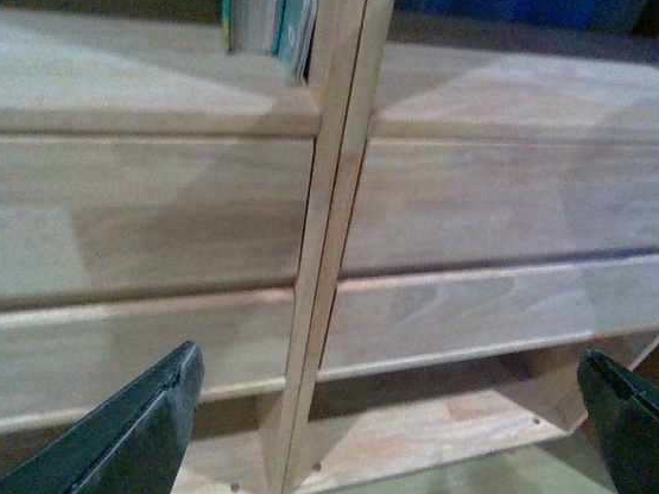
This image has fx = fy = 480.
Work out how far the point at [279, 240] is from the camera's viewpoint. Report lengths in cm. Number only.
38.9

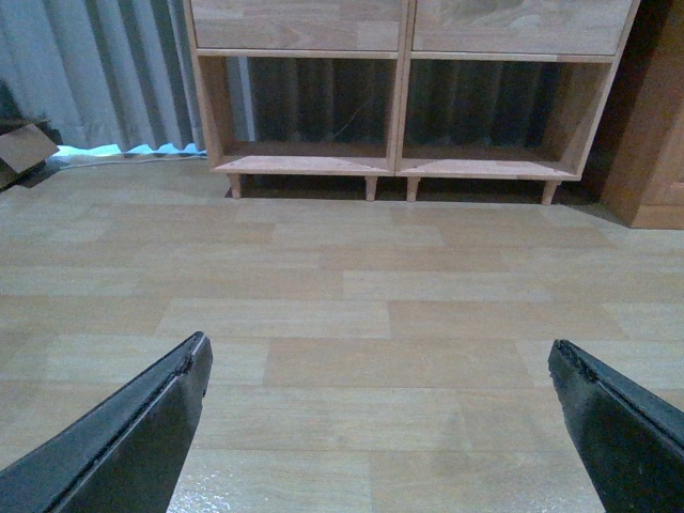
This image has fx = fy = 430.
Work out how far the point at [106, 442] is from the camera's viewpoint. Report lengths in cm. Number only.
6.6

